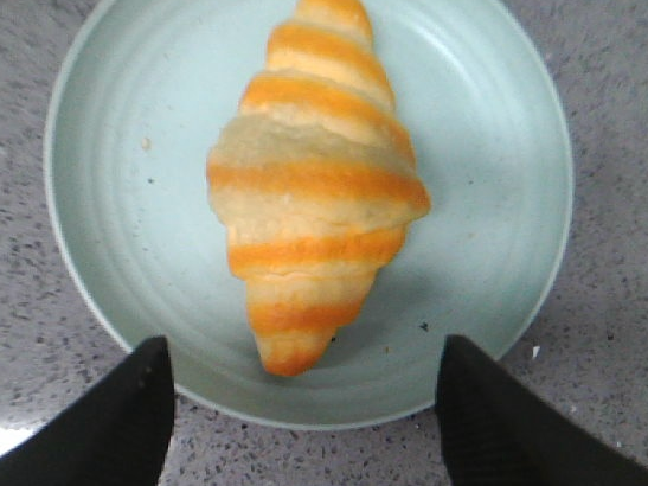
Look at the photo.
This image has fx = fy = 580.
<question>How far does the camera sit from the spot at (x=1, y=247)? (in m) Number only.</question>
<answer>0.221</answer>
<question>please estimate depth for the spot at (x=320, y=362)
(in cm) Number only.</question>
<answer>23.1</answer>
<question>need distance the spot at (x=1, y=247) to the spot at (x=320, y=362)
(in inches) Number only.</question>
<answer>5.1</answer>
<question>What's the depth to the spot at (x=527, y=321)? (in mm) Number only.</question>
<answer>223</answer>
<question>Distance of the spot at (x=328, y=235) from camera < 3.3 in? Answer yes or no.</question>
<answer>No</answer>
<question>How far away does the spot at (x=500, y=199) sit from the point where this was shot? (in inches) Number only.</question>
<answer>10.0</answer>
